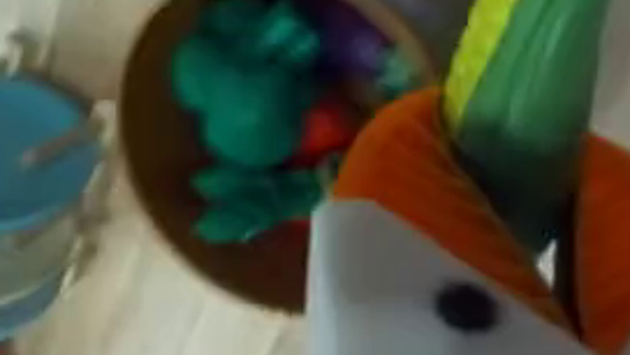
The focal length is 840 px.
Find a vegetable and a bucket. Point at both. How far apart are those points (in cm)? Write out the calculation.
Vegetable: at (533, 56), depth ~ 17.6 cm
Bucket: at (144, 126), depth ~ 33.8 cm
Offset in the image plane ~ 11.2 cm
Depth offset = 33.8 - 17.6 = 16.2 cm
Straight-line distance = sqrt(offset in the image plane**2 + depth offset**2) = sqrt(11.2**2 + 16.2**2) = 19.7 cm
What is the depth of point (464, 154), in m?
0.183
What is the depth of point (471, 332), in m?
0.130
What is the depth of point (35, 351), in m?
0.543
